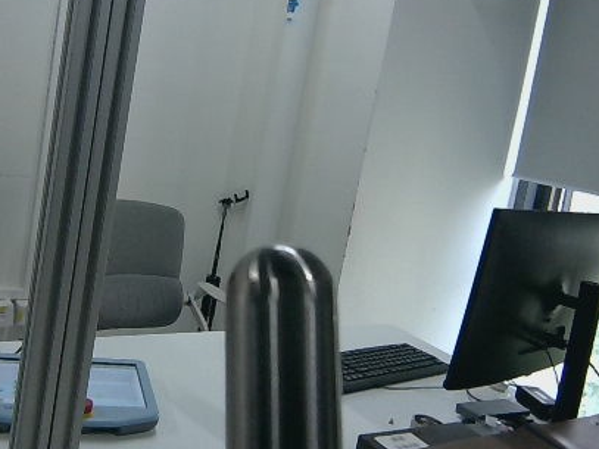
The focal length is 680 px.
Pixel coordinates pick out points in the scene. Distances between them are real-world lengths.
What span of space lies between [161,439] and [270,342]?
0.900 meters

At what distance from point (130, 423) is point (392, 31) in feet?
5.558

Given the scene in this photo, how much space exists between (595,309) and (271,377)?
1137 millimetres

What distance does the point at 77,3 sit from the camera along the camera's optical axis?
50.1 cm

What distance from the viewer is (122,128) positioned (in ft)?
1.798

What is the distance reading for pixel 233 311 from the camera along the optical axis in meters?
0.090

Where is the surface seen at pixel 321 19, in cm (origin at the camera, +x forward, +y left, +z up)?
(253.3, -8.2, 76.1)

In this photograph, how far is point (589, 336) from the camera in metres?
1.113

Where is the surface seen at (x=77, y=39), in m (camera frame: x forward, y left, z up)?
(0.507, 0.170, 0.142)

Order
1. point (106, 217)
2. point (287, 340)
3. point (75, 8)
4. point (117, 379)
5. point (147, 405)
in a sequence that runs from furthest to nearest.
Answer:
point (117, 379), point (147, 405), point (106, 217), point (75, 8), point (287, 340)

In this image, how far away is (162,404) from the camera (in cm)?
100.9

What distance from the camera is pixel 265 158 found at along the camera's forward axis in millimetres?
2559

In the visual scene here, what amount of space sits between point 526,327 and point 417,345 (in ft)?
1.197

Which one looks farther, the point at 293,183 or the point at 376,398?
the point at 293,183

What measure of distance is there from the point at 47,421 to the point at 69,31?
33.7 cm

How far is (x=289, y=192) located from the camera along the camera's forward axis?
8.481 feet

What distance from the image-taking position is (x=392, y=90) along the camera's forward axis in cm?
230.6

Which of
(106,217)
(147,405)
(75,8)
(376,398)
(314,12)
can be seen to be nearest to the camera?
(75,8)

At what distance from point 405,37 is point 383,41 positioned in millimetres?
88

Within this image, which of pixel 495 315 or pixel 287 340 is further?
pixel 495 315

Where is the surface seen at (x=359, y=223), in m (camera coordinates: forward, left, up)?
(2.321, -0.200, 0.006)

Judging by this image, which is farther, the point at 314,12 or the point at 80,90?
the point at 314,12

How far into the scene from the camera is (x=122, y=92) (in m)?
0.537
